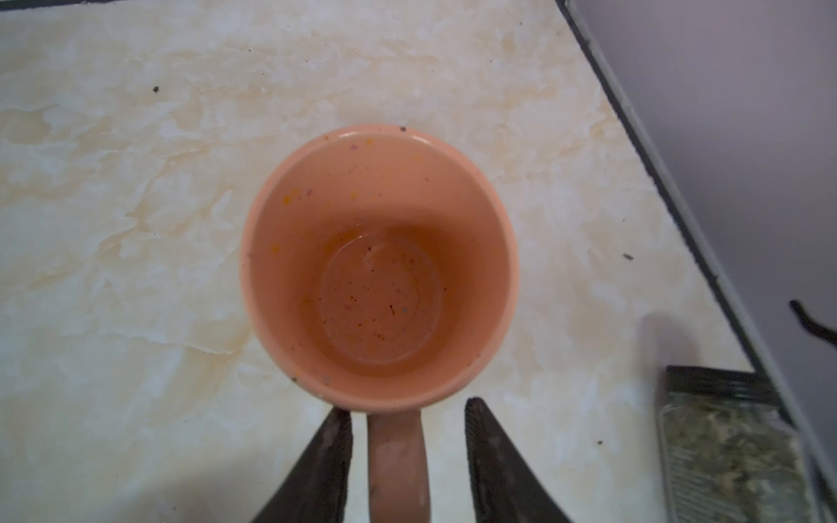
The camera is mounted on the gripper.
**Question:** does moving the orange mug to the handle mean bringing it closer to the camera or farther from the camera?
a. closer b. farther
**Answer:** a

**Question:** In the image, going from the handle to the orange mug, is the direction up or down?
a. up b. down
**Answer:** a

**Question:** As pictured, are the gripper fingers to the left or the right of the orange mug?
a. right b. left
**Answer:** a

